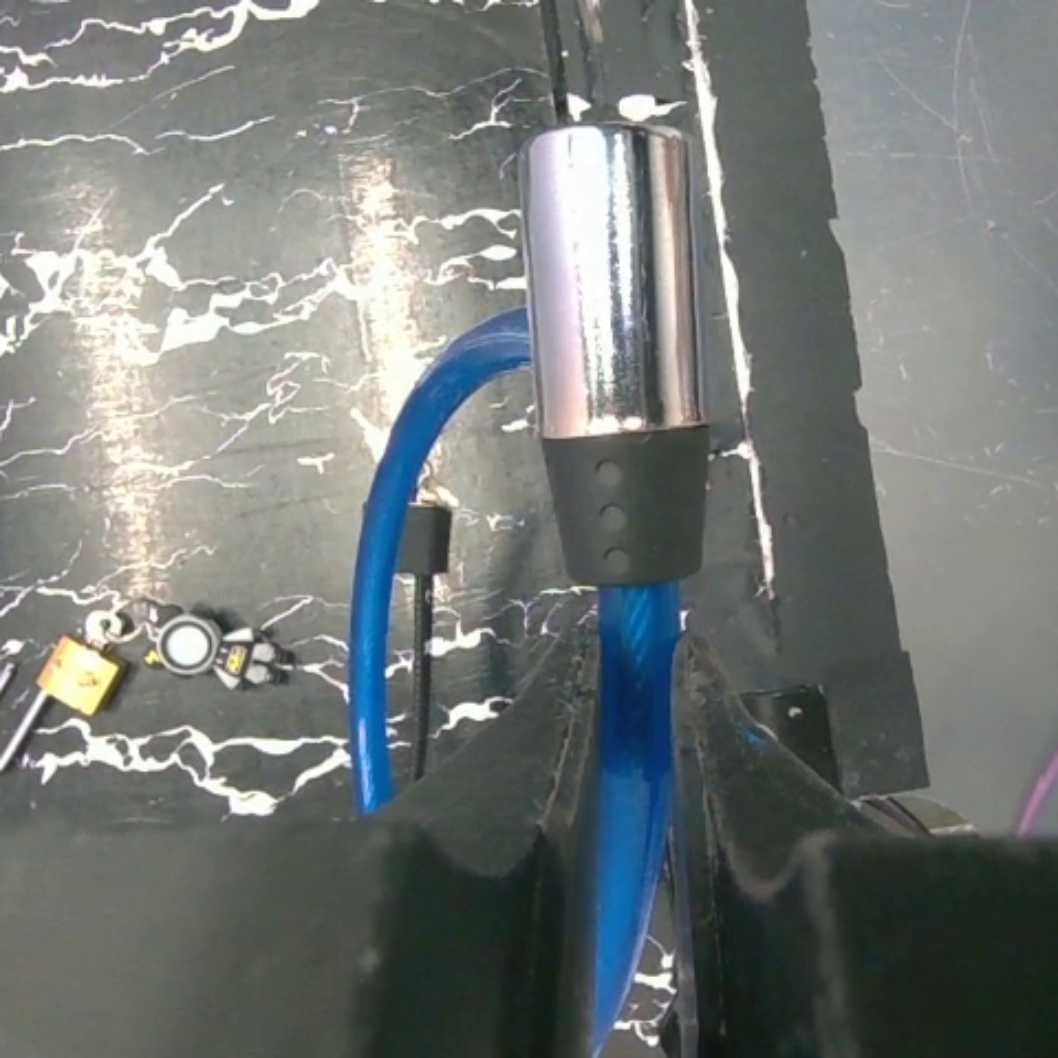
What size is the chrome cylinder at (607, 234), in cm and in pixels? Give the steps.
True span ~ 3.8 cm
Edges: (601, 126), (618, 432)
Apparent span = sqrt((618 - 601)**2 + (432 - 126)**2) = 306 px
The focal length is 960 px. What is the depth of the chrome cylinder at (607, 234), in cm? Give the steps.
Depth = focal length * true span / apparent span = 960 * 3.8 / 306 = 11.9 cm
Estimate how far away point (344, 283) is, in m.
0.438
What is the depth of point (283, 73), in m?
0.437
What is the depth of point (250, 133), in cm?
43.7
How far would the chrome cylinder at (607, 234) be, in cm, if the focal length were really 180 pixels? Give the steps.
Depth = focal length * true span / apparent span = 180 * 3.8 / 306 = 2.2 cm
